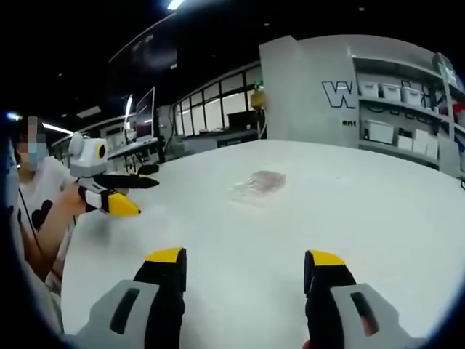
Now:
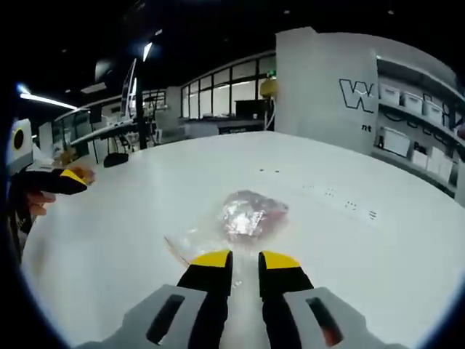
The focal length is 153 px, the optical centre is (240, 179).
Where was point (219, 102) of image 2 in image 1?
[212, 116]
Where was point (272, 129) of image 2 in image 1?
[266, 137]
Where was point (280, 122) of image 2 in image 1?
[272, 130]
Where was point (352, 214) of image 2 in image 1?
[325, 179]
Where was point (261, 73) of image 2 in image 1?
[248, 84]
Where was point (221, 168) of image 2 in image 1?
[239, 167]
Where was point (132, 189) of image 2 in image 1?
[182, 184]
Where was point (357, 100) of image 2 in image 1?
[340, 99]
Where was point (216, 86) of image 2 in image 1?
[207, 101]
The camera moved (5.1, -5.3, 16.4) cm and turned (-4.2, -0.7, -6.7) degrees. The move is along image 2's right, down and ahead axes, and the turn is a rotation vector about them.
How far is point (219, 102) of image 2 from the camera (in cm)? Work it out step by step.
Same point in image 1: (212, 116)
Lens distortion: too large to triangulate
Depth by eye ≈ 420.6 cm
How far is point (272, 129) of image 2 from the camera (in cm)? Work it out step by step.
Same point in image 1: (266, 137)
Lens distortion: small
Corrected for the turn = (266, 137) rotated by (4.2, 0.7, 6.7) degrees = (274, 128)
Shift in x = 274 - 272 = 2 px, too small to triangulate
Depth by eye ≈ 243.7 cm
